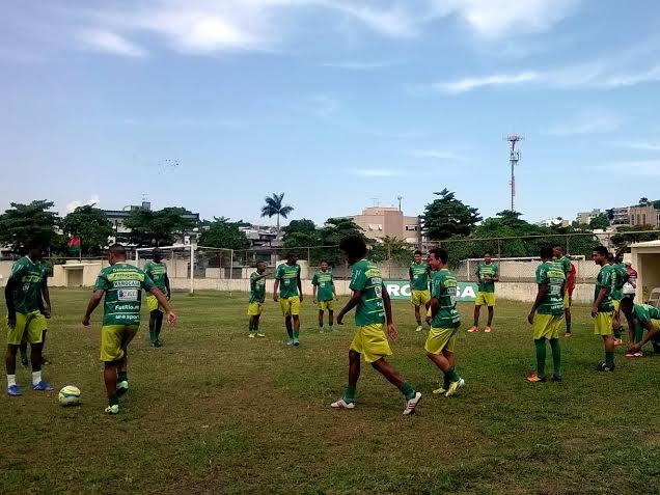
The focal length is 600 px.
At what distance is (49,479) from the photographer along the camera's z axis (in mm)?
5285

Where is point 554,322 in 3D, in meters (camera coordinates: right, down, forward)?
(3.44, 1.15, 9.20)

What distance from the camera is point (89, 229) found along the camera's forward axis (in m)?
71.9

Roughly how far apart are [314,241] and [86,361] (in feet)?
171

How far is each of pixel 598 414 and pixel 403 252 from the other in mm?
26000

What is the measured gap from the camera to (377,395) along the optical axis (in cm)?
847

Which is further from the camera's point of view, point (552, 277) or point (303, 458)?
point (552, 277)

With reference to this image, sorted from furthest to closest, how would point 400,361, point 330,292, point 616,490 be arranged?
point 330,292 > point 400,361 > point 616,490

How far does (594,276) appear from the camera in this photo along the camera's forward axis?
86.7 feet

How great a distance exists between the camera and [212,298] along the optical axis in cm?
3519

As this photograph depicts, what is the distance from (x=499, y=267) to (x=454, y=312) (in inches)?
838

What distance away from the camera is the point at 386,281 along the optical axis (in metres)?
30.5

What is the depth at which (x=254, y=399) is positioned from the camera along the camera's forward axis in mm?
8391

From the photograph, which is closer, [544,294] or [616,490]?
[616,490]

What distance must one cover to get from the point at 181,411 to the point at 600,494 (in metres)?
5.00

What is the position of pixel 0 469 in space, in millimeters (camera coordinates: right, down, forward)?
(-3044, 2052, 5543)

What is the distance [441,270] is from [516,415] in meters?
2.28

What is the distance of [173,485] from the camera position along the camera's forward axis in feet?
17.1

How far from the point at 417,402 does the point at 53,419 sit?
4439 millimetres

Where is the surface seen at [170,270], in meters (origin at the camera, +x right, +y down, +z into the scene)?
(-12.18, 1.75, 45.88)

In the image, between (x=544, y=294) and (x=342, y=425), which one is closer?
(x=342, y=425)

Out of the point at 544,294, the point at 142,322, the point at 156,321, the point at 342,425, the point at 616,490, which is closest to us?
the point at 616,490

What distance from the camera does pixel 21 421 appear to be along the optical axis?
7176 millimetres
